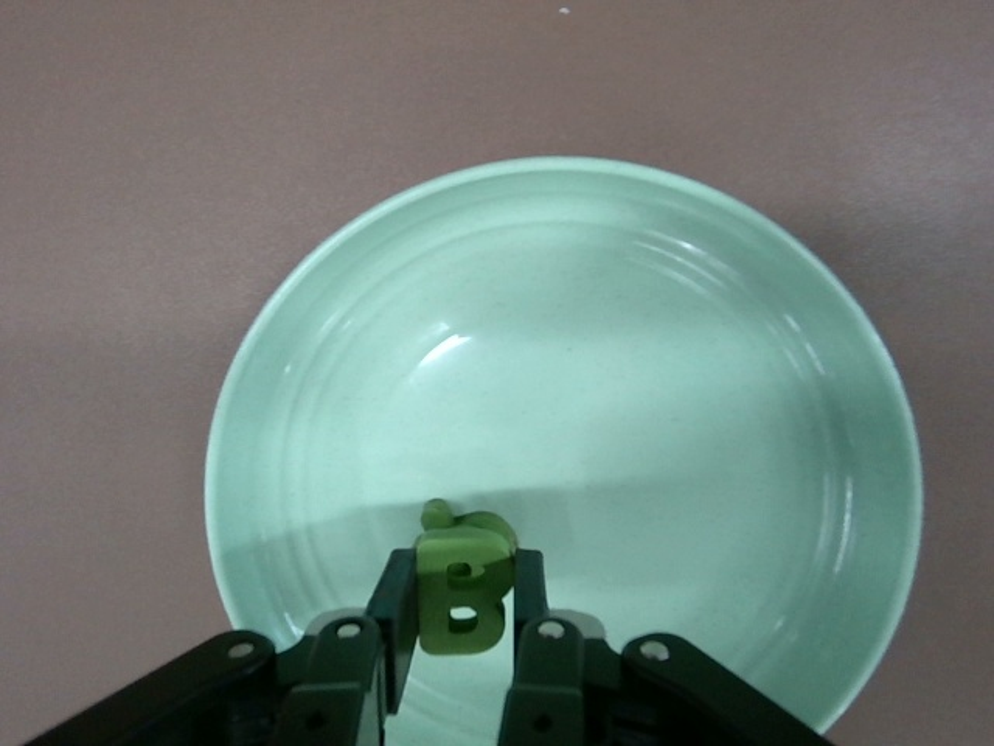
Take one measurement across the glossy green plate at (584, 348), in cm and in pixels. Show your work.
True size ≈ 18.8 cm
Edges: (230, 371), (918, 475)
Size in pixels = √((918 − 230)² + (475 − 371)²) = 696 px
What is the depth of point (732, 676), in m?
0.103
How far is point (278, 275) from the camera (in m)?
0.187
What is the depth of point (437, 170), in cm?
18.0
